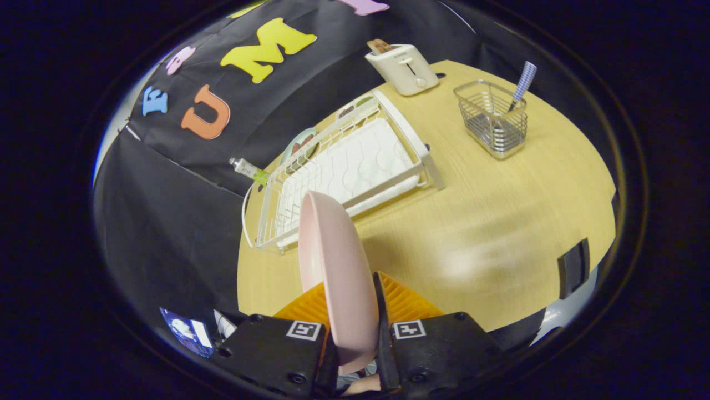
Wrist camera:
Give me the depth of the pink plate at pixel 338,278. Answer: approximately 84 millimetres
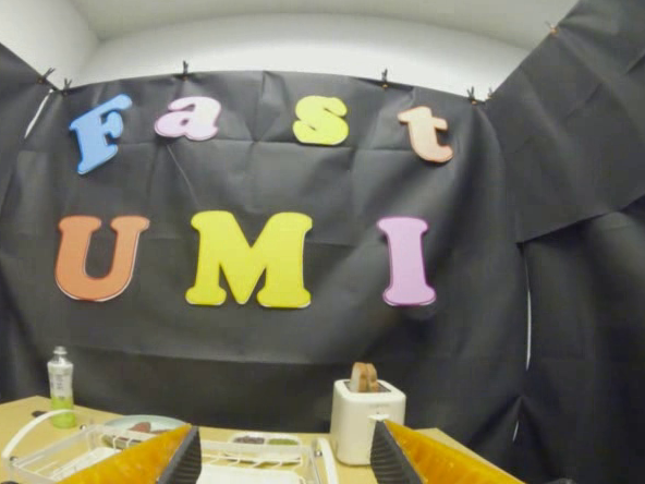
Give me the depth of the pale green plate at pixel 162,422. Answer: approximately 645 millimetres
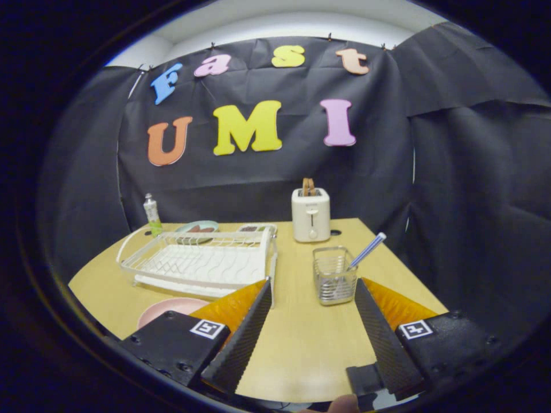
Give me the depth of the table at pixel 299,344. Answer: approximately 196 millimetres
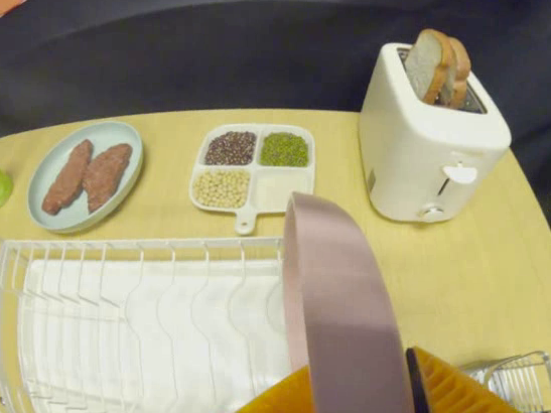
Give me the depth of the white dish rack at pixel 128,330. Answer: approximately 310 millimetres
